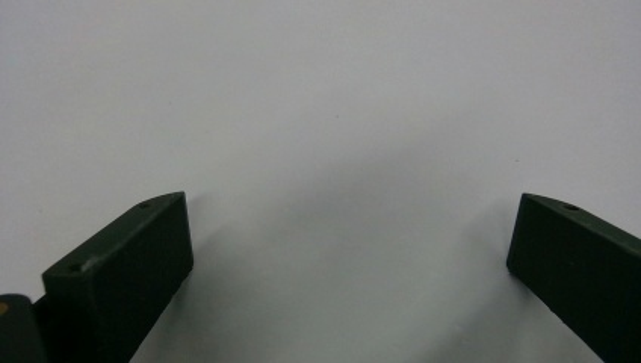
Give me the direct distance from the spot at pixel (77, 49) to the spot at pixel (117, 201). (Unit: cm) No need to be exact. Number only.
8
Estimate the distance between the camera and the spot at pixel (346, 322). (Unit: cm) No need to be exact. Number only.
9
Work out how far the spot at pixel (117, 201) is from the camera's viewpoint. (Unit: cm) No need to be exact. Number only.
11
